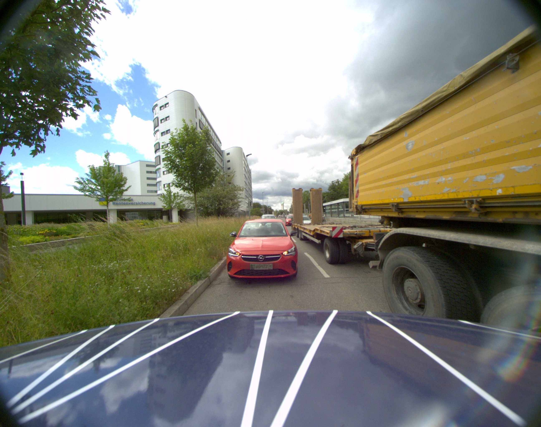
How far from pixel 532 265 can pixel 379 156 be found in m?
1.80

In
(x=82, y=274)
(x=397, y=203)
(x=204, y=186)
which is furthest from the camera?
(x=204, y=186)

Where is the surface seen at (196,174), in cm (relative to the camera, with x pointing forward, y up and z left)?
(1038, 224, 409)

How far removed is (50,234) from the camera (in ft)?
38.6

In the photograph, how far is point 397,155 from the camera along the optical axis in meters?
2.28

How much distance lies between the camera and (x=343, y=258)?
210 inches

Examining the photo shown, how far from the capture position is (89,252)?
5216 millimetres

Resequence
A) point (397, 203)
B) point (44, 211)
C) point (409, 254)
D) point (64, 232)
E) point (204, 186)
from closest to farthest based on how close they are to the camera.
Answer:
point (397, 203)
point (409, 254)
point (204, 186)
point (64, 232)
point (44, 211)

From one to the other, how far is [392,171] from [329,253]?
358 centimetres

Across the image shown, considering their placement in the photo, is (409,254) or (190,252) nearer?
(409,254)

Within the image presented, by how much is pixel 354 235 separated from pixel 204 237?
5406 millimetres

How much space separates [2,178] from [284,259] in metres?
20.8

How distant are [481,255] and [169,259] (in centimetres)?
628

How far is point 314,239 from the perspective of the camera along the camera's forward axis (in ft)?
23.6

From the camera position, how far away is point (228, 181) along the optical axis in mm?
21543

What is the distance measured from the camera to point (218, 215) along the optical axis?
70.8 ft

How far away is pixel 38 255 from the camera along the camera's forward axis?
5.09 metres

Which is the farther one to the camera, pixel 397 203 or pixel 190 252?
pixel 190 252

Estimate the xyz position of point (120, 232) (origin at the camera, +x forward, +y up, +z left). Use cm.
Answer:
(667, -61, 529)

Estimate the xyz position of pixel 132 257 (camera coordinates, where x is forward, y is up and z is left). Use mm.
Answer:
(5215, -1144, 3826)

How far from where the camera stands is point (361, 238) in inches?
203

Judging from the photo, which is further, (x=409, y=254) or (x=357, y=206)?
(x=357, y=206)

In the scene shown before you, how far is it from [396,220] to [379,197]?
1.46ft
